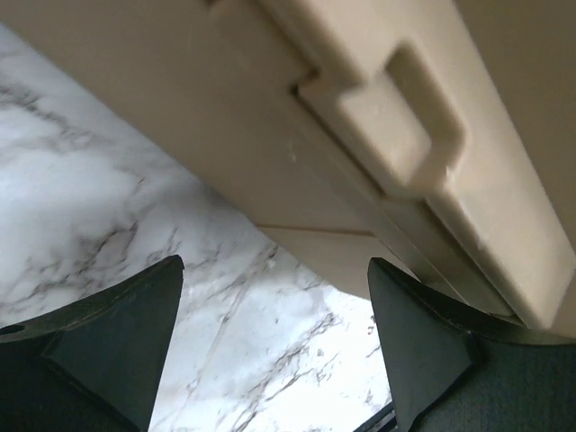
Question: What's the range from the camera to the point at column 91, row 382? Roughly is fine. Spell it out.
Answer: Three inches.

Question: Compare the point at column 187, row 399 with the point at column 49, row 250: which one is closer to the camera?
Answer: The point at column 49, row 250.

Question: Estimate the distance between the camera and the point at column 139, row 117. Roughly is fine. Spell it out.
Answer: Seven inches.

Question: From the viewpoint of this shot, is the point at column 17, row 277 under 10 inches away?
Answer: Yes.

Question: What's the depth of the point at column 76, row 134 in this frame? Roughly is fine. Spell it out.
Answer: Seven inches.

